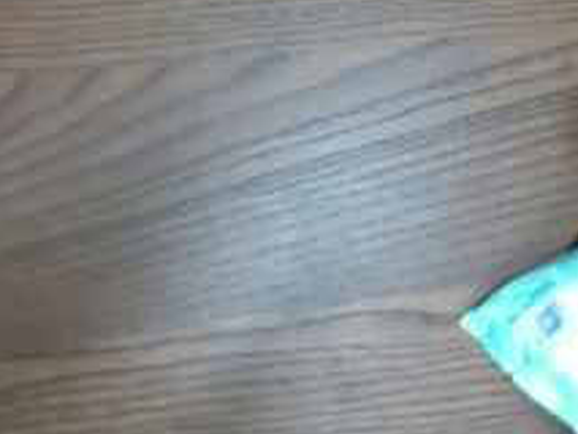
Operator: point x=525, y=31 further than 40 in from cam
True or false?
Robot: false
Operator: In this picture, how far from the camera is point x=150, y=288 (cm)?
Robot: 39.1
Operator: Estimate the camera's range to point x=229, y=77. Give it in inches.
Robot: 15.9
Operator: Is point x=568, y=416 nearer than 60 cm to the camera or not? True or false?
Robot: true
